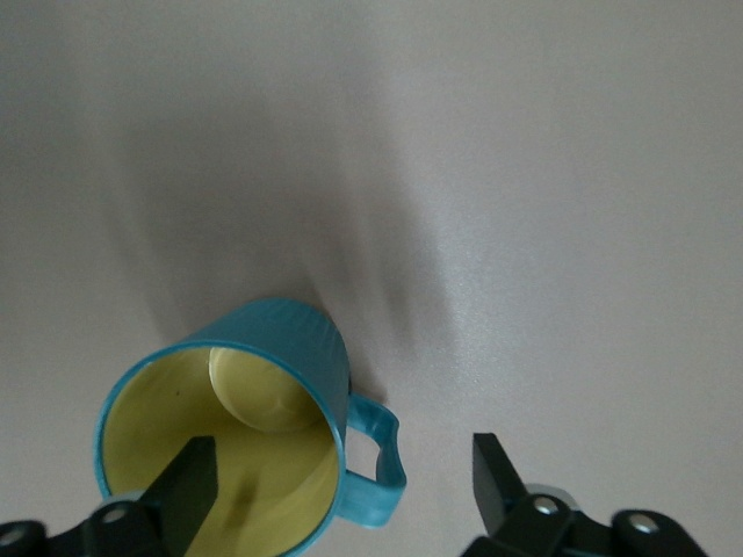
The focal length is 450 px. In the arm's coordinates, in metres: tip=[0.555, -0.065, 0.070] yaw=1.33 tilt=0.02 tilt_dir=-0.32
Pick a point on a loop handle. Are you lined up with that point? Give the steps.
Loop handle: at (383, 458)
Spot straight below the gripper: (344, 443)
Gap right in the picture ≈ 0.014 m
Gap up in the picture ≈ -0.020 m
Picture right, in the arm's axes = (cos(yaw), sin(yaw)) = (cos(1.33), sin(1.33)) = (0.238, 0.971)
Picture up, in the arm's axes = (-sin(yaw), cos(yaw)) = (-0.971, 0.238)
Move = gap right × picture right + gap up × picture up = 0.014 × (0.238, 0.971) + (-0.020) × (-0.971, 0.238) = (0.023, 0.009) m
Target = tip + move = (0.555, -0.065) + (0.023, 0.009) = (0.578, -0.056) m
Length of the move = √(0.023² + 0.009²) = 0.025 m
Lined up (within 0.02 m)? 0.025 ≥ 0.02, so no
